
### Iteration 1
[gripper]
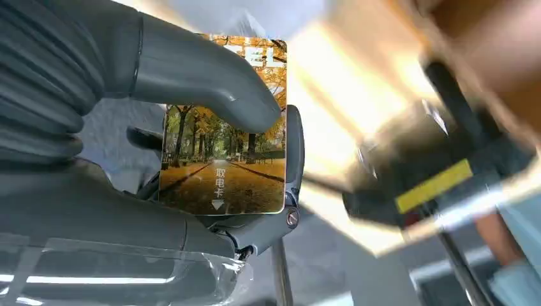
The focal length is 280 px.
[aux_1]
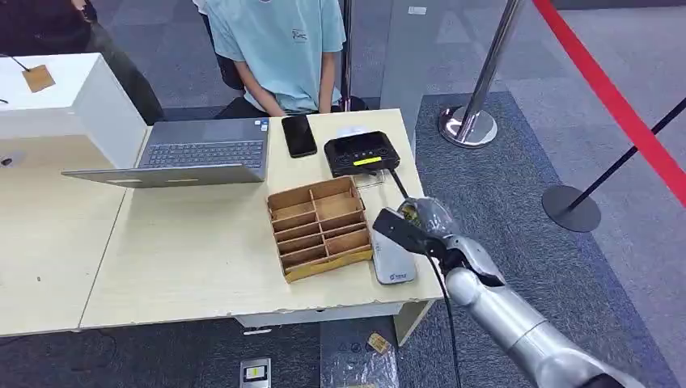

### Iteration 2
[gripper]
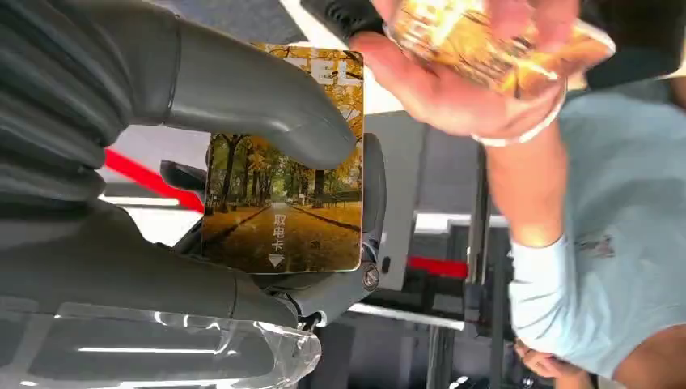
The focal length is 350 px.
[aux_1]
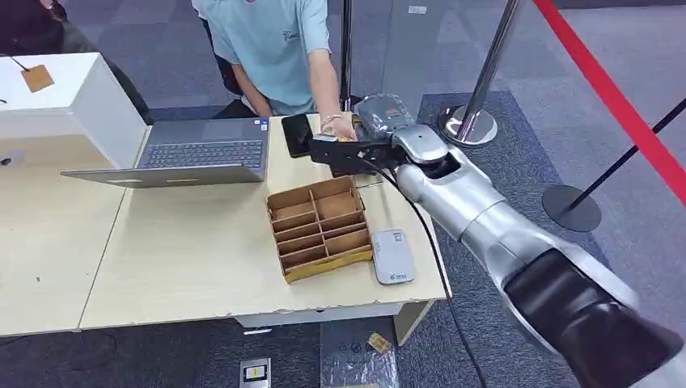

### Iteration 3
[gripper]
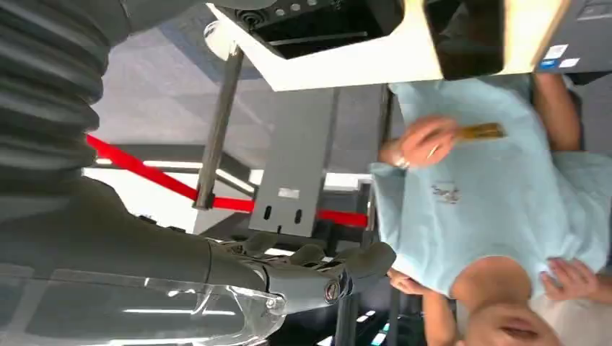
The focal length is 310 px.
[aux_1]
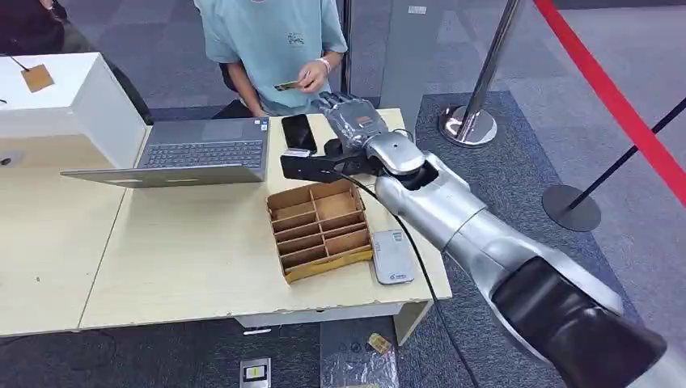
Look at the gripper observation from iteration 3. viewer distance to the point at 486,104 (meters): 0.616
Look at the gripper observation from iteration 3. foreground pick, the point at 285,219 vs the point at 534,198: point at 534,198
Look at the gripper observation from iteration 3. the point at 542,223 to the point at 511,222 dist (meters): 0.051
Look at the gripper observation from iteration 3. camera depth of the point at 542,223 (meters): 0.563
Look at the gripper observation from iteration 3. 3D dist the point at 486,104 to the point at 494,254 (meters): 0.289
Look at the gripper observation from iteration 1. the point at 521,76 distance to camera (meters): 0.175
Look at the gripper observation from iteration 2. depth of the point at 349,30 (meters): 0.339
